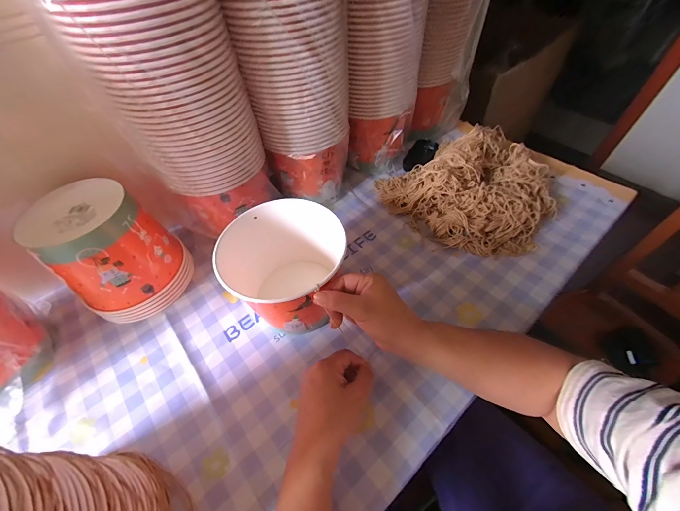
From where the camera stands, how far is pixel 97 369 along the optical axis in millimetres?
412

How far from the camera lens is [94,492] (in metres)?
0.245

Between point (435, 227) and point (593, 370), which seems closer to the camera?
point (593, 370)

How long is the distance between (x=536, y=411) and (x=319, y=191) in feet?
1.508

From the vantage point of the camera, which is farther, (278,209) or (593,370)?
(278,209)

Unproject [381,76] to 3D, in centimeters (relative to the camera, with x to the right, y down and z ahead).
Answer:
(6.9, -30.1, 48.2)

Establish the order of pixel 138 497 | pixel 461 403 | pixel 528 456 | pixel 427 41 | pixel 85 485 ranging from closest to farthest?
pixel 85 485, pixel 138 497, pixel 461 403, pixel 528 456, pixel 427 41

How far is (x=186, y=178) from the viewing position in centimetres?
40.0

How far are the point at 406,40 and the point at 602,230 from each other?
479 millimetres

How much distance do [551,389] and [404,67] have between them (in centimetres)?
50.3

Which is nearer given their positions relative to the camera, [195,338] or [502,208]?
[195,338]

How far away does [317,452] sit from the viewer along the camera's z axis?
27.0 centimetres

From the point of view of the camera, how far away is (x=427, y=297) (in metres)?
0.446

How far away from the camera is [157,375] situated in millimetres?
403

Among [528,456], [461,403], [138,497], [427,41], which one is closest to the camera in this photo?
[138,497]

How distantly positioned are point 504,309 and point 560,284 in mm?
117

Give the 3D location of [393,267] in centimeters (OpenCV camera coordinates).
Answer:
(9.0, 2.0, 48.4)

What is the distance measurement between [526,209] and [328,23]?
1.335 feet

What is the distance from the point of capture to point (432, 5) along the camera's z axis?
486 millimetres

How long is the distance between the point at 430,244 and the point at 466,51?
0.403 meters

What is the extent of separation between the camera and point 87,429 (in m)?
0.363

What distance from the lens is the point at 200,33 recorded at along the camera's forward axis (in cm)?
30.0

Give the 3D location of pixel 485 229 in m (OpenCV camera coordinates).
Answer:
(0.248, -0.044, 0.489)
